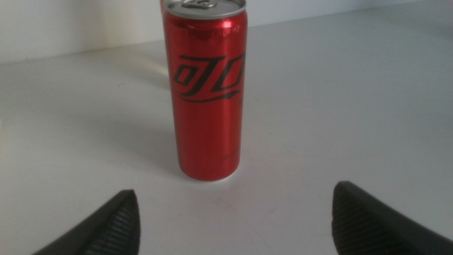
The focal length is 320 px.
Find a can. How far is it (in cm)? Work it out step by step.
Position in the image: (206, 88)
Edge pixels: (171, 90), (243, 90)
Size in the image = 243 − 171 = 72 px
Actual size ≈ 5.2 cm
Depth = focal length × actual size / size in the image = 320 × 5.2 / 72 = 23.1 cm
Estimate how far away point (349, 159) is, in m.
0.305
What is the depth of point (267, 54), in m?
0.503
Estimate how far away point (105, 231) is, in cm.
9.0
